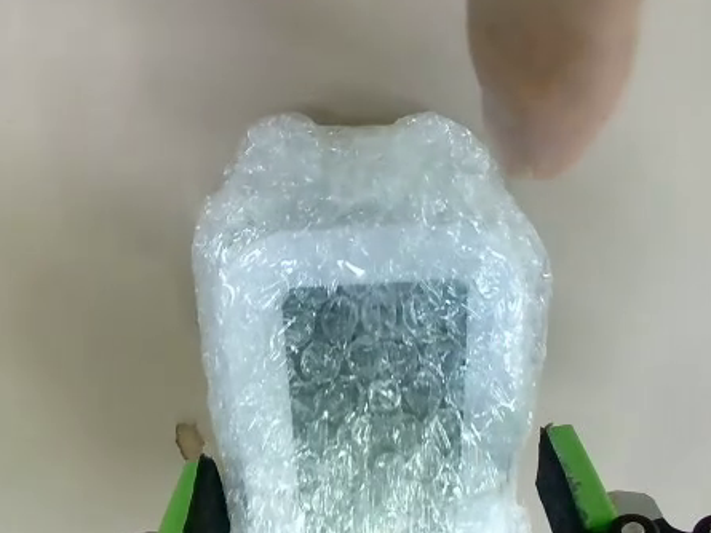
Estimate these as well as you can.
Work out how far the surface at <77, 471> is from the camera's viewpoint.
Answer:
Around 0.184 m.
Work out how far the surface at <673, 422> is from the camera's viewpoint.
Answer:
Around 0.199 m.
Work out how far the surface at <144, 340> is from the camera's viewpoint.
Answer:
Around 0.173 m.
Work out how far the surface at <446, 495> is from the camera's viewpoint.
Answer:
Around 0.137 m.
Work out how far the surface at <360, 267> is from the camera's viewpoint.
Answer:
Around 0.119 m.
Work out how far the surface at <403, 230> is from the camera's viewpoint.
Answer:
Around 0.117 m.
